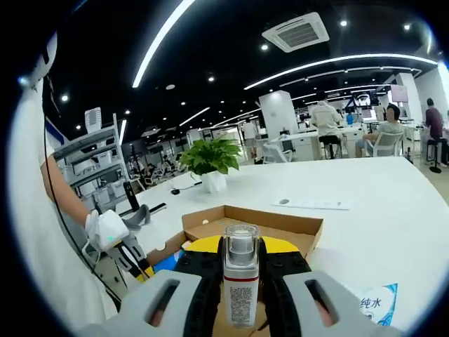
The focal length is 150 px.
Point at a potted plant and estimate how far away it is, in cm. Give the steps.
Location: (209, 159)
Edges: (198, 175), (235, 140)
Span in the image = √((235 - 198)² + (175 - 140)²) = 51 px
Actual span ≈ 29.2 cm
Distance from the camera = focal length × actual span / span in the image = 150 × 29.2 / 51 = 85.9 cm
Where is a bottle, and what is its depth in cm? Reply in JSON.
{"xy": [240, 254], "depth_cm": 9.5}
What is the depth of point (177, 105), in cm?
439.3
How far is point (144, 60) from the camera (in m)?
1.420
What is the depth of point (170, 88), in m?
3.277
